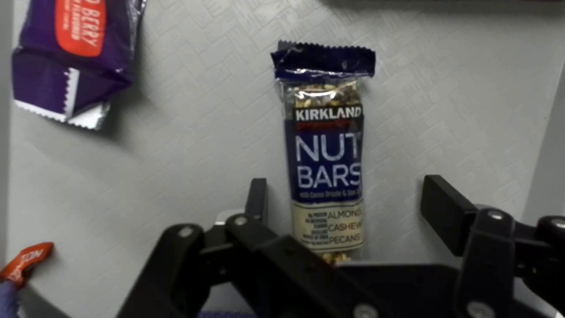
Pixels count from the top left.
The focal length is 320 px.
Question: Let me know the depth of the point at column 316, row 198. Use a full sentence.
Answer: From where the picture was taken, the point at column 316, row 198 is about 0.150 metres away.

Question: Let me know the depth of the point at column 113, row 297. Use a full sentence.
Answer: From where the picture was taken, the point at column 113, row 297 is about 0.170 metres away.

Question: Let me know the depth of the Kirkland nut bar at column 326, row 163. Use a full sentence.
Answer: From where the picture was taken, the Kirkland nut bar at column 326, row 163 is about 0.147 metres away.

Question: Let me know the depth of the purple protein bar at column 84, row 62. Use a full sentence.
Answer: From where the picture was taken, the purple protein bar at column 84, row 62 is about 0.127 metres away.

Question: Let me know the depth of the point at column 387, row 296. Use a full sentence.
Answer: From where the picture was taken, the point at column 387, row 296 is about 0.081 metres away.

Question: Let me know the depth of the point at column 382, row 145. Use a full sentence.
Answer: From where the picture was taken, the point at column 382, row 145 is about 0.166 metres away.

